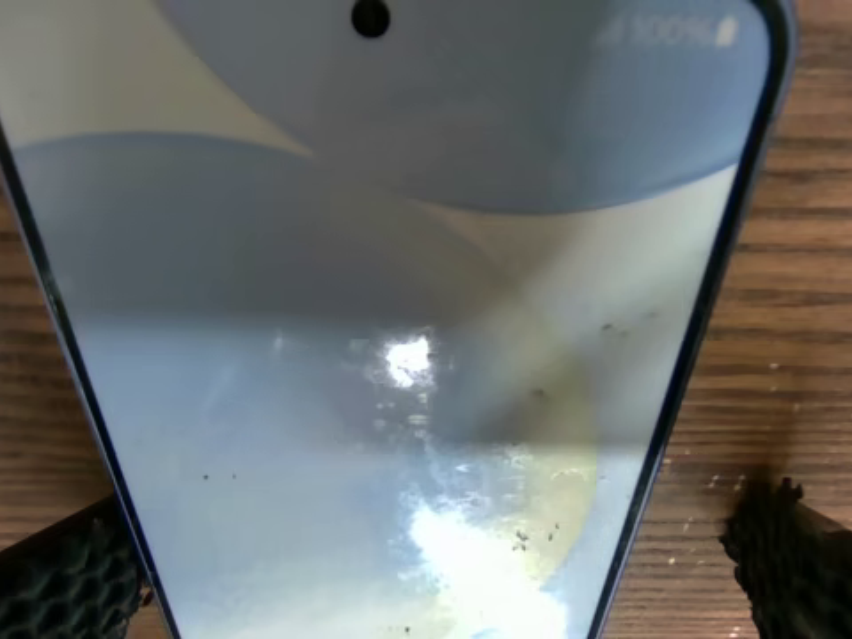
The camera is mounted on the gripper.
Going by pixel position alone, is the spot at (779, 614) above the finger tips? No.
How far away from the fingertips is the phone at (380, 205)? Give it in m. The phone at (380, 205) is 0.057 m away.
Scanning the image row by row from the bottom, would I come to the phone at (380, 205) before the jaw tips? No.
